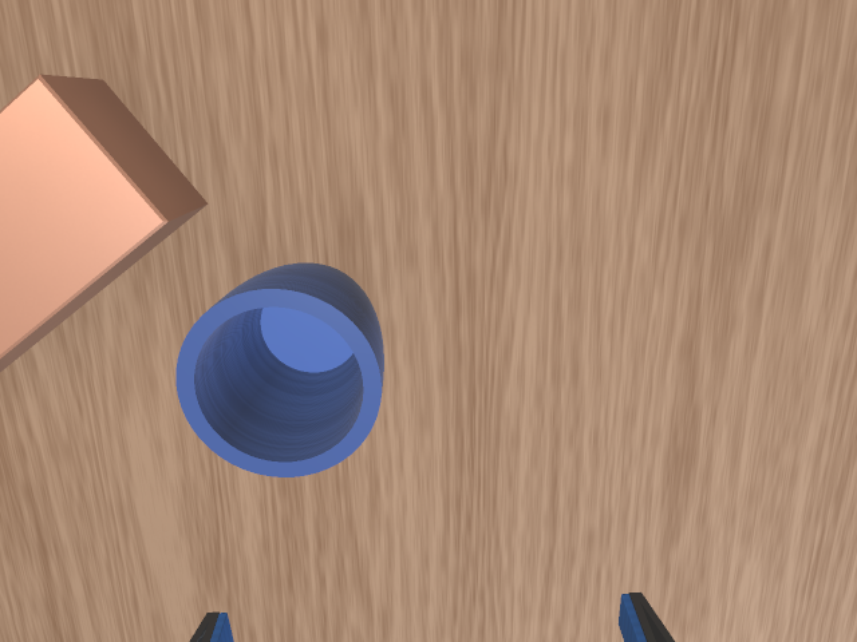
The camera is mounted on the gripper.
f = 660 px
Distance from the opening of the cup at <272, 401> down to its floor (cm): 5.1
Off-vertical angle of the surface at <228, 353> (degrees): 5
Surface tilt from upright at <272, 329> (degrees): 90
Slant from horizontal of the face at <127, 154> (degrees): 90
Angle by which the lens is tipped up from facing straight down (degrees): 18
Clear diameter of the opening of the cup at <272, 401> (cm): 4.3
